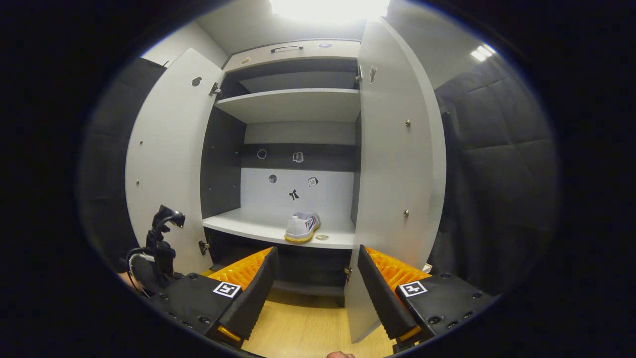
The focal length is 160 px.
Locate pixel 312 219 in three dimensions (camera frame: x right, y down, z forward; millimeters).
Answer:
(-19, 117, 437)

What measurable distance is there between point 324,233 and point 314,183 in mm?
257

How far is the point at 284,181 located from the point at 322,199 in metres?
0.18

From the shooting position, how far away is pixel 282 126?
0.64 meters

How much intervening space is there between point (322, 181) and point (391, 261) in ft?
1.78

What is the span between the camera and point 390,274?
0.09 meters

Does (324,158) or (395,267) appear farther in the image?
(324,158)

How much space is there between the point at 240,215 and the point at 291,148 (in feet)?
1.20

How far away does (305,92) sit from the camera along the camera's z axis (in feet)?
1.24

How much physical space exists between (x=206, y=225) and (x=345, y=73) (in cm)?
75.3

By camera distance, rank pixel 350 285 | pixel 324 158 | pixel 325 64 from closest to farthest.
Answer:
1. pixel 350 285
2. pixel 325 64
3. pixel 324 158

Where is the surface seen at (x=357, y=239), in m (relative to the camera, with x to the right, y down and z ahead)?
(0.084, 0.142, 0.322)

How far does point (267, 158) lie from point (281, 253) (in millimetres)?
462

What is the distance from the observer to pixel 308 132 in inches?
24.83

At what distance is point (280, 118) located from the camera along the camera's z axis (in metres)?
0.59

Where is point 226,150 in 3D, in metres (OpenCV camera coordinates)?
(-0.356, -0.141, 0.525)

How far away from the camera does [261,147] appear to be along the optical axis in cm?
64.8

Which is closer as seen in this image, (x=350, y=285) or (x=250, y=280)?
(x=250, y=280)

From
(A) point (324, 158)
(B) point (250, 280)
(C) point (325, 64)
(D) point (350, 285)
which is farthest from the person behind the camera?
(A) point (324, 158)

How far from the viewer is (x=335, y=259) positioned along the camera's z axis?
573mm

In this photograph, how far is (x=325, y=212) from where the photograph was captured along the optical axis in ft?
2.13

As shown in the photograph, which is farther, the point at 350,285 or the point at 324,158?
the point at 324,158

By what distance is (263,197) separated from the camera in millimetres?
661
